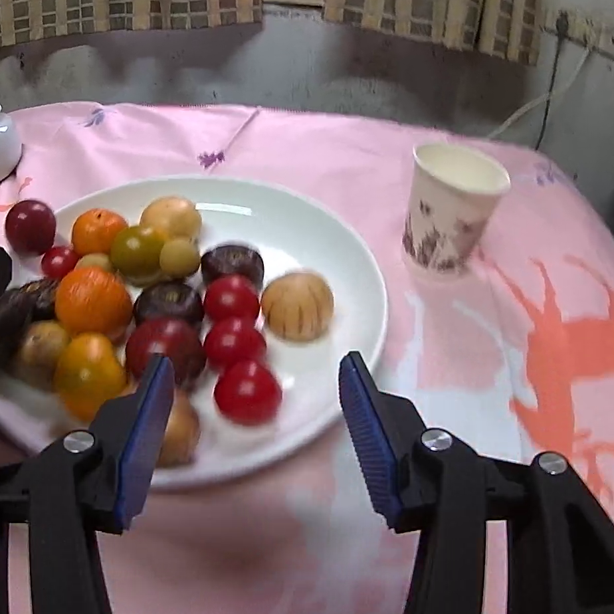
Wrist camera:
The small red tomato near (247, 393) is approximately 31 mm in width.
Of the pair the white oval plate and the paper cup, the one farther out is the white oval plate.
